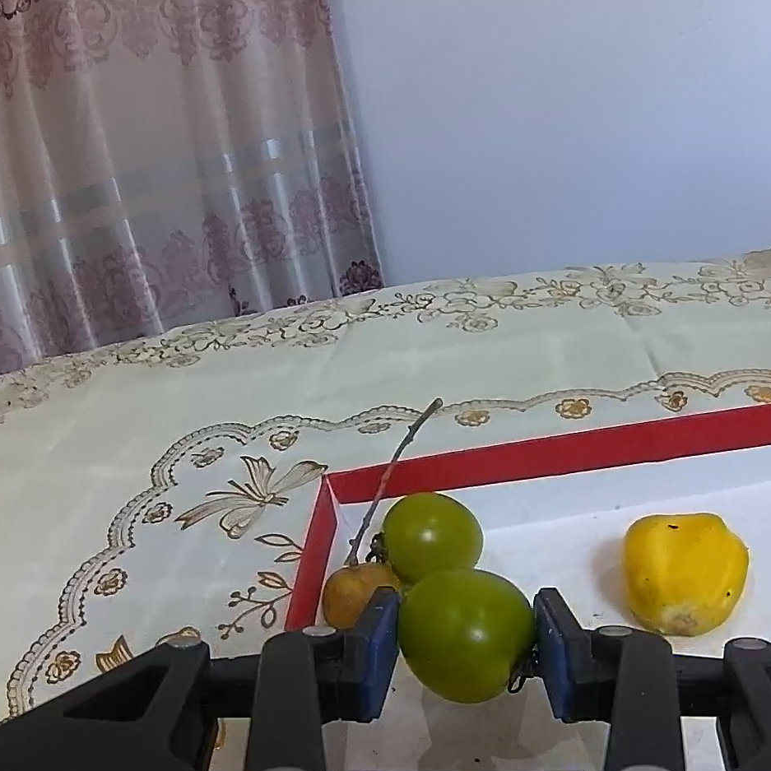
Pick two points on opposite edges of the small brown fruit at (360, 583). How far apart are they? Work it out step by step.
Actual span ≈ 2.6 cm
Edge pixels: (323, 615), (385, 563)
Span in pixels = √((385 − 323)² + (615 − 563)²) = 81 px
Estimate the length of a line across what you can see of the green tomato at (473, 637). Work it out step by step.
Actual span ≈ 2.8 cm
Edge pixels: (406, 596), (514, 663)
Span in pixels = √((514 − 406)² + (663 − 596)²) = 127 px
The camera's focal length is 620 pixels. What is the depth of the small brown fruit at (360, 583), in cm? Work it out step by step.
Distance from the camera = focal length × actual span / span in pixels = 620 × 2.6 / 81 = 19.9 cm
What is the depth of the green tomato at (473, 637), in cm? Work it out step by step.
Distance from the camera = focal length × actual span / span in pixels = 620 × 2.8 / 127 = 13.7 cm
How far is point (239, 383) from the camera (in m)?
0.409
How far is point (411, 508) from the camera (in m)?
0.206
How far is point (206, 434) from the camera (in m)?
0.354
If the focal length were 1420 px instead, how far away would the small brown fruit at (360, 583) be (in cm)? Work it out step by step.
Distance from the camera = focal length × actual span / span in pixels = 1420 × 2.6 / 81 = 45.6 cm
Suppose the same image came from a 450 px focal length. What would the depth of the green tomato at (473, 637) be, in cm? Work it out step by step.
Distance from the camera = focal length × actual span / span in pixels = 450 × 2.8 / 127 = 9.9 cm
